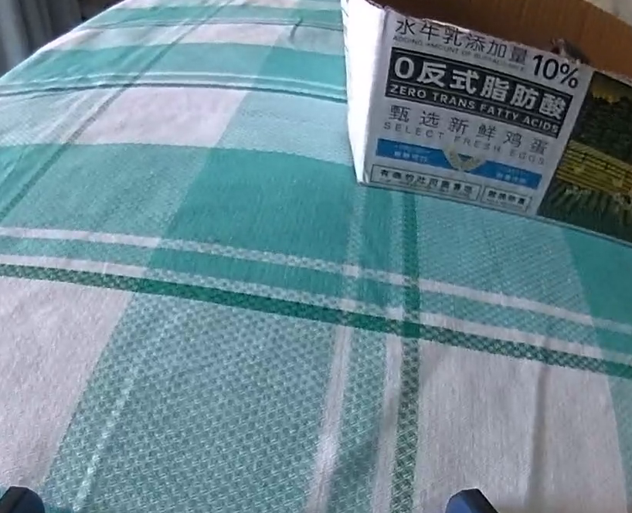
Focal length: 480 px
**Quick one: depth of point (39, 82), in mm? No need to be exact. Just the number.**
299

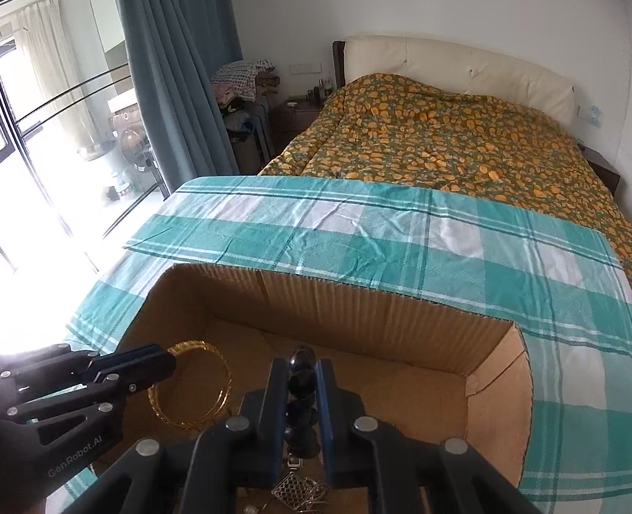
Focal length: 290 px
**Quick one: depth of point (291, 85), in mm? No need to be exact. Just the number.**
2083

